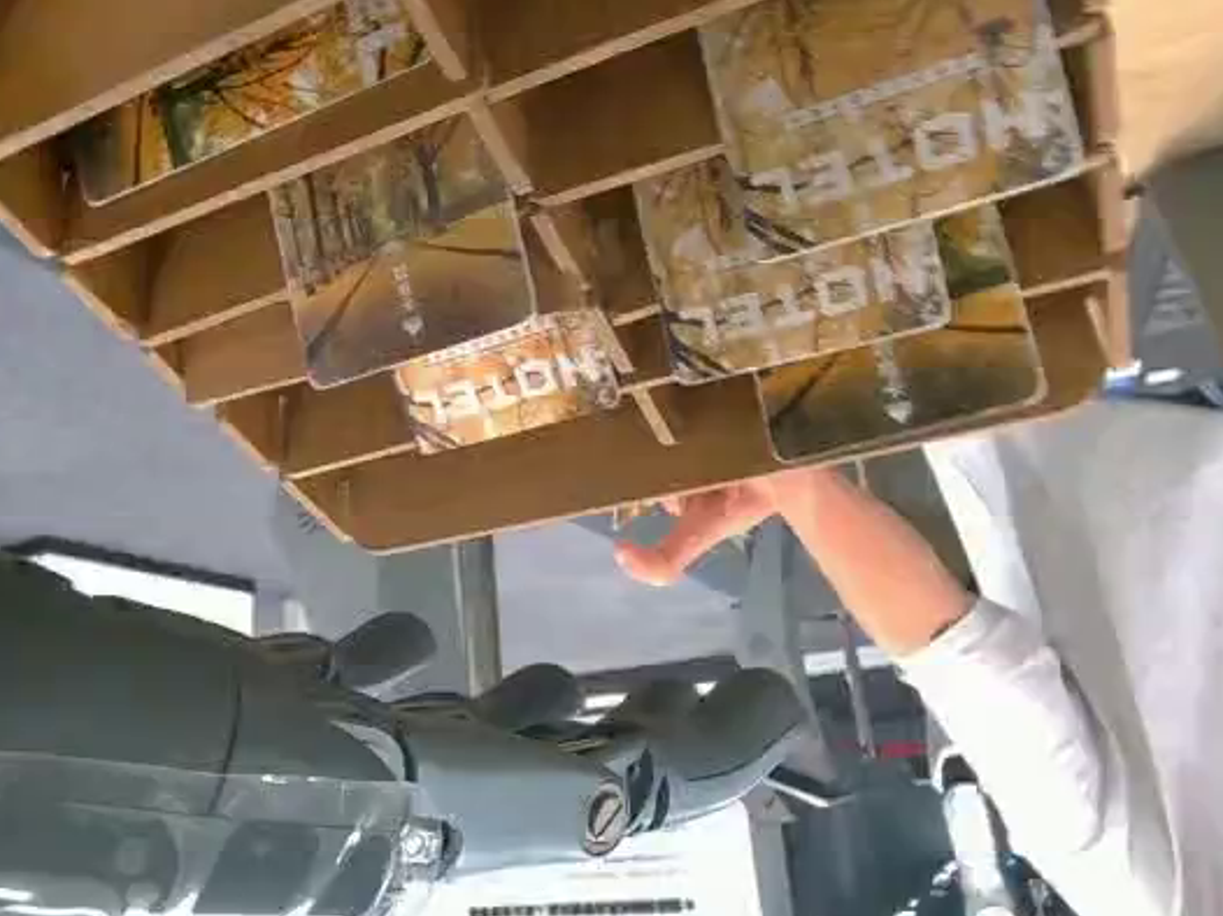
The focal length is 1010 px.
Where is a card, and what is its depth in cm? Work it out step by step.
Position in the image: (889, 91)
Endpoints: (723, 139), (1054, 37)
Apparent span = √((1054 - 723)² + (139 - 37)²) = 346 px
True span ≈ 5.6 cm
Distance = focal length · true span / apparent span = 1010 · 5.6 / 346 = 16.3 cm
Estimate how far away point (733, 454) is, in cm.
24.3
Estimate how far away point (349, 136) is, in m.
0.190
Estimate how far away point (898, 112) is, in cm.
17.3
